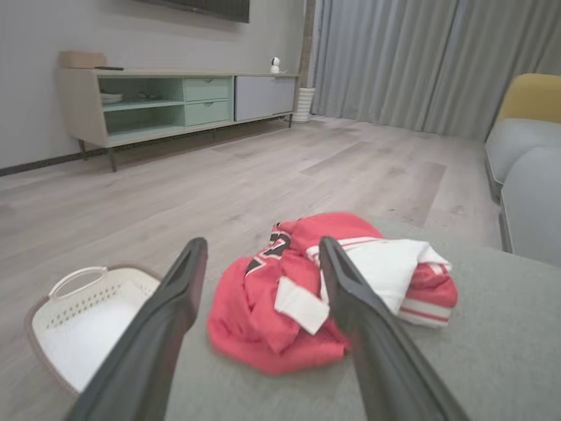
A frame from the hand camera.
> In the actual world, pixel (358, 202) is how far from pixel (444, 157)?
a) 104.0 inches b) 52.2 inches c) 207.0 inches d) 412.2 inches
b
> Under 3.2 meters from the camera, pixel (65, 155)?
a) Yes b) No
a
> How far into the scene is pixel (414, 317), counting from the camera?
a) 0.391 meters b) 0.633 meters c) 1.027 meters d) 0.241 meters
d
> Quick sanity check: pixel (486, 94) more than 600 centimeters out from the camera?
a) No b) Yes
a
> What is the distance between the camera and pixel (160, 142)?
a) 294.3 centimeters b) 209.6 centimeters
b
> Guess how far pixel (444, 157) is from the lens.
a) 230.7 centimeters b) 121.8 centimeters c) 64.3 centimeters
a
